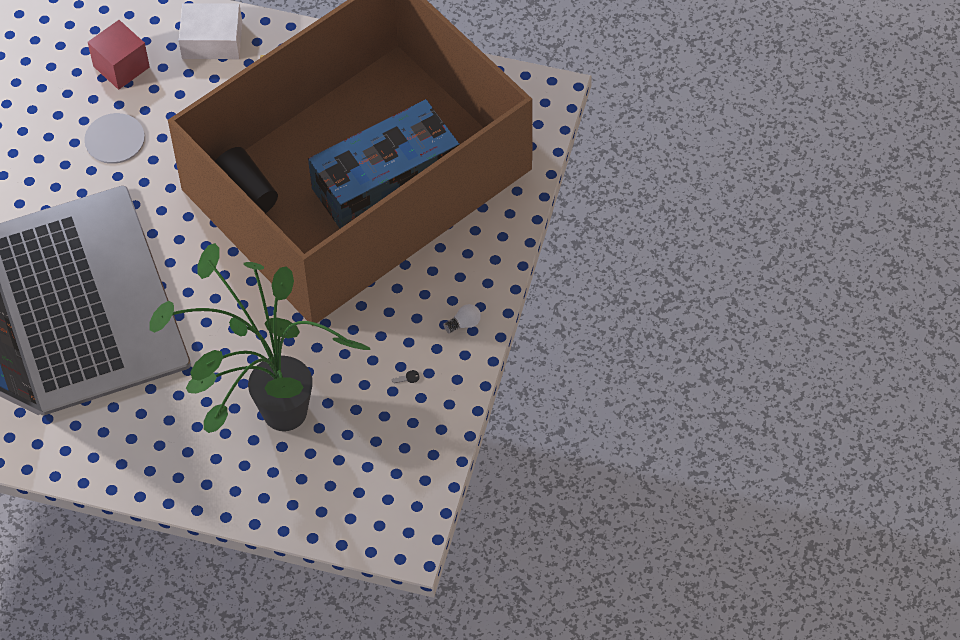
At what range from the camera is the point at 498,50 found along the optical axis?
15.109 ft

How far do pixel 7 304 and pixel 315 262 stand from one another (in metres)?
0.46

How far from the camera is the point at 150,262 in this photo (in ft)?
11.83

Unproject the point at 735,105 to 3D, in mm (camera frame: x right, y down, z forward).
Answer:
(448, -376, 4535)

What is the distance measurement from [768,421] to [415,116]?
914 mm

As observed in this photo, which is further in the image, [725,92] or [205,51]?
[725,92]

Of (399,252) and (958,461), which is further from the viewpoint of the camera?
(958,461)

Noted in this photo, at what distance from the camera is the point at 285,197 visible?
12.037 ft

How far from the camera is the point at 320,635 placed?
158.40 inches

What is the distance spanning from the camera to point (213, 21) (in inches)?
148.81

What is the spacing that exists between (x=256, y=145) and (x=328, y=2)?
100.5 cm

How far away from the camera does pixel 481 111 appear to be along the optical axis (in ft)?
12.13

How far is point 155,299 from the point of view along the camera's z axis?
3.57m

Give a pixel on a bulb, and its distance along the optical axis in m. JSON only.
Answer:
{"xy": [463, 318], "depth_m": 3.533}

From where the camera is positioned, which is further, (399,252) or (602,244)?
(602,244)

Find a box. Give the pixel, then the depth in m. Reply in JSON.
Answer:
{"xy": [210, 31], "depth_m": 3.770}

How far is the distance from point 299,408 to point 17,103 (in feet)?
2.31

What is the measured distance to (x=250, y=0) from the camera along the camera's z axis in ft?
15.33

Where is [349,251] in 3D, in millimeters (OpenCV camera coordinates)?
(-176, -92, 3486)
